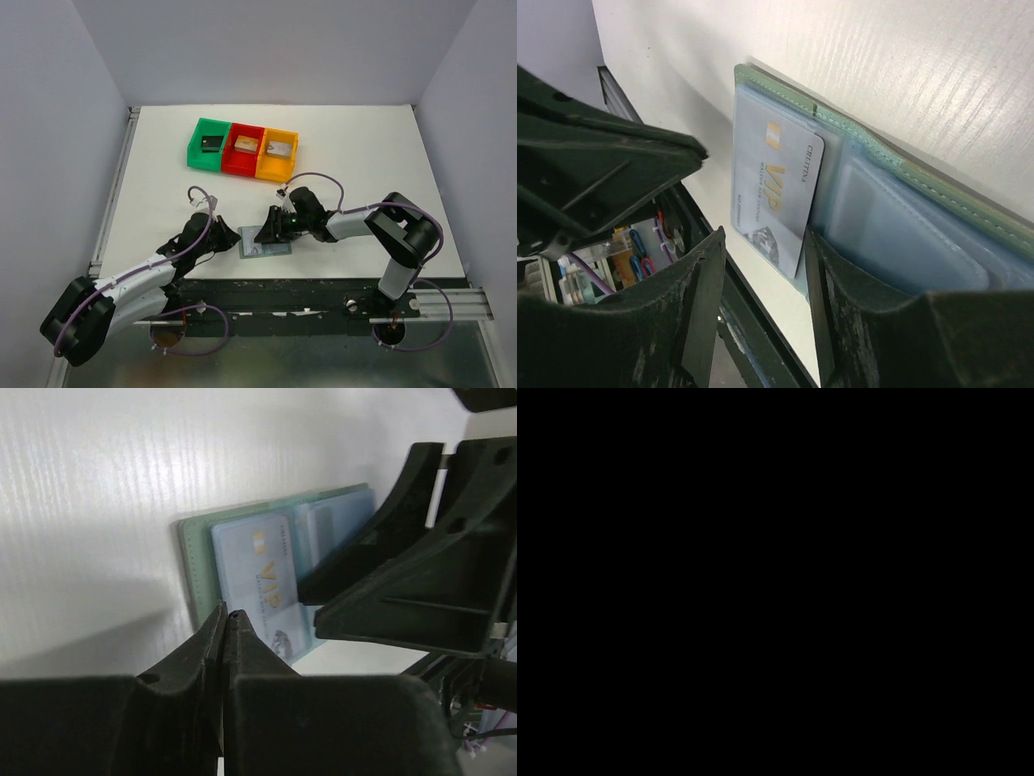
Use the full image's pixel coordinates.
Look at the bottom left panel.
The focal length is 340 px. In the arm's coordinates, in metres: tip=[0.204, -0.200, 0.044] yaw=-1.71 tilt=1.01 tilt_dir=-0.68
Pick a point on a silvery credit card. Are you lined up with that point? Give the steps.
Silvery credit card: at (257, 571)
Going straight down, the gripper lands at: (199, 609)
Gap right in the image ≈ 0.036 m
Gap up in the image ≈ 0.018 m
Image right, in the arm's axes = (cos(yaw), sin(yaw)) = (cos(-1.71), sin(-1.71)) = (-0.139, -0.990)
Image up, in the arm's axes = (-sin(yaw), cos(yaw)) = (0.990, -0.139)
Move = gap right · image right + gap up · image up = 0.036 · (-0.139, -0.990) + 0.018 · (0.990, -0.139) = (0.013, -0.038) m
Goal = tip + move = (0.204, -0.200) + (0.013, -0.038) = (0.217, -0.238) m
Length of the move = √(0.013² + (-0.038)²) = 0.040 m
Lined up (within 0.02 m)? 0.040 ≥ 0.02, so no
